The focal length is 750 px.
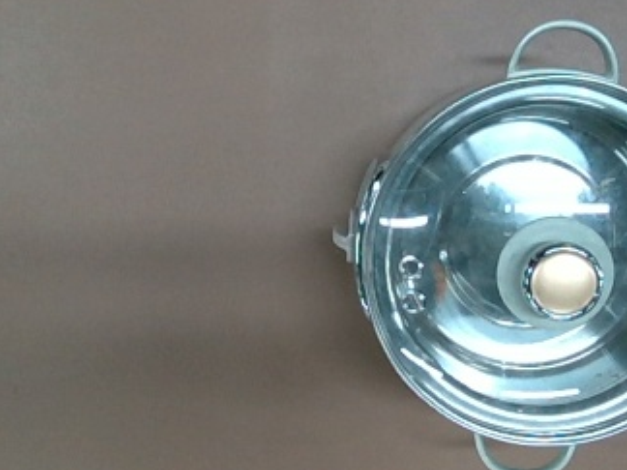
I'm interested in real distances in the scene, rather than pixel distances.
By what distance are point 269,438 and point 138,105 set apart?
0.297m

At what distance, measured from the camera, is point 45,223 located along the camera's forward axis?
0.647 metres

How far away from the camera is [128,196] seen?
63.4 cm

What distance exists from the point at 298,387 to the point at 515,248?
0.880 feet

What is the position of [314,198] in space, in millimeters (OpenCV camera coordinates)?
(2, -30, 613)

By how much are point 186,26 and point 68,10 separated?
97 millimetres

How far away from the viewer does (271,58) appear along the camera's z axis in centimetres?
60.2

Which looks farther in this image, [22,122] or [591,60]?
[22,122]

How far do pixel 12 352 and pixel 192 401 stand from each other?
0.522ft

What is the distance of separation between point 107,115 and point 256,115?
0.401ft

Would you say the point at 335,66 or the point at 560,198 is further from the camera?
the point at 335,66

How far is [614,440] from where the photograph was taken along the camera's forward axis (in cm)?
60.3

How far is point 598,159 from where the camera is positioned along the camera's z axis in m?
0.524

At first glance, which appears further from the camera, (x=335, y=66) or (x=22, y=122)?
(x=22, y=122)

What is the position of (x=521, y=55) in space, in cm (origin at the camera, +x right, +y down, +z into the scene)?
(15.5, -13.4, 54.3)

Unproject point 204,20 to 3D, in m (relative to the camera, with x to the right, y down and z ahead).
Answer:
(-0.086, -0.171, 0.606)

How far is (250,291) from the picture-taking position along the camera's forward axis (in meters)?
0.631

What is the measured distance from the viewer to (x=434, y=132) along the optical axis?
1.566 ft

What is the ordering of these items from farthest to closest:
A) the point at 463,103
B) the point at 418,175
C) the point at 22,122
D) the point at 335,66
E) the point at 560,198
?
the point at 22,122
the point at 335,66
the point at 560,198
the point at 418,175
the point at 463,103

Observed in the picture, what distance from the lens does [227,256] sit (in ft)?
2.065

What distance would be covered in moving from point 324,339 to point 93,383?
0.661ft

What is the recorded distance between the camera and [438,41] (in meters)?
0.582

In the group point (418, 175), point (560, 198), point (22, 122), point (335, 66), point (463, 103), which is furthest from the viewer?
point (22, 122)
